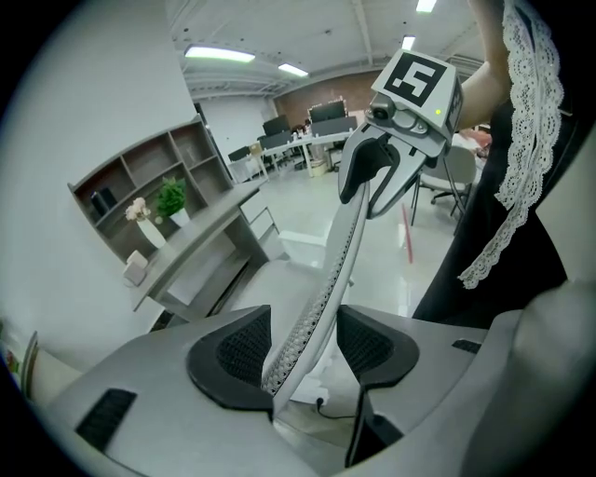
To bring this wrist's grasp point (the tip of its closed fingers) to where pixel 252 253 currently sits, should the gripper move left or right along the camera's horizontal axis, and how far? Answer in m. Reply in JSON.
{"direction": "left", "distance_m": 0.398}

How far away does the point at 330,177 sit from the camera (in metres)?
2.565

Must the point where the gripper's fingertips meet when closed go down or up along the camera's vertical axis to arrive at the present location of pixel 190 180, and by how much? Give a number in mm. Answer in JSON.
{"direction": "up", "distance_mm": 424}

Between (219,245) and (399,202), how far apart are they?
192.6cm

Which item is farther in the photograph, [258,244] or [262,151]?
[262,151]

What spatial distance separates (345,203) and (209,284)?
3.441 ft

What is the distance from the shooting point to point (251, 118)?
3670 mm

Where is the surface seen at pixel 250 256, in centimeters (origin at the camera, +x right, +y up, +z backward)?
(-39.8, -14.7, -107.9)

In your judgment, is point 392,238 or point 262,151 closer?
point 392,238

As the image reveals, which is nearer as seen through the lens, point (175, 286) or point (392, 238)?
point (175, 286)

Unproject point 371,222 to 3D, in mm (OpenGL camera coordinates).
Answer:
(718, 165, -1351)

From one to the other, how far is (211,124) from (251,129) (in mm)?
1405

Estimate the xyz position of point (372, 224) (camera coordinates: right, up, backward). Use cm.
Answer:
(71.6, 14.3, -132.9)

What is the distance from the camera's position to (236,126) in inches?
130.39

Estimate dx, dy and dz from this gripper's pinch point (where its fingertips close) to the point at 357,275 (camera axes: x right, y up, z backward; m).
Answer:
(0.407, -0.221, -0.873)

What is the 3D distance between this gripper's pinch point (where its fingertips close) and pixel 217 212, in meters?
0.766

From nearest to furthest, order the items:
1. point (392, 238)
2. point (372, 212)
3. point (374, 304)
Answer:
point (372, 212), point (374, 304), point (392, 238)

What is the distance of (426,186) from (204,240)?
165.2cm

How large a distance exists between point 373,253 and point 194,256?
120.6 cm

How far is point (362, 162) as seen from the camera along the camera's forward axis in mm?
176

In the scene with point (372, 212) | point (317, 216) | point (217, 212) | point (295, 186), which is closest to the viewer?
point (372, 212)

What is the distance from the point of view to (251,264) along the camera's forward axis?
1285mm

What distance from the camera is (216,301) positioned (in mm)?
816

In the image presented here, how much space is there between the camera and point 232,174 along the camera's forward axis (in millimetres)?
3483

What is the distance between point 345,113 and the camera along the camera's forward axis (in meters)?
1.768

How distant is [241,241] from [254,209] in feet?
1.043

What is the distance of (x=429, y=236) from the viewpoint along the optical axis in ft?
3.285
